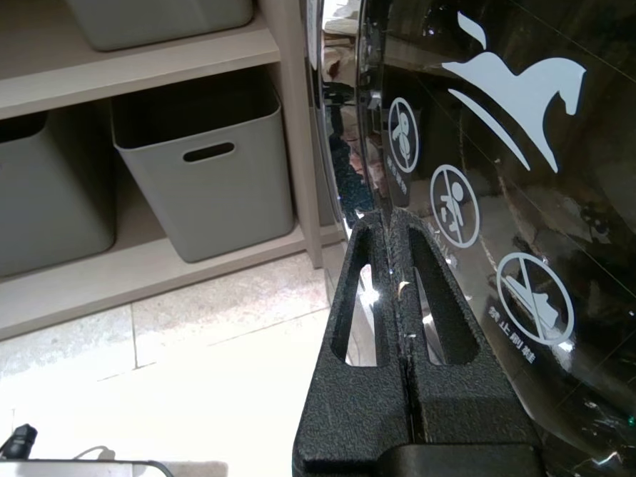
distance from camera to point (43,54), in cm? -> 66.1 cm
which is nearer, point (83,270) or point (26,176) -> Point (26,176)
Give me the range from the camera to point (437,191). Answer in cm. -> 26.7 cm
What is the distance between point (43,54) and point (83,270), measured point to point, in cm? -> 43.6 cm
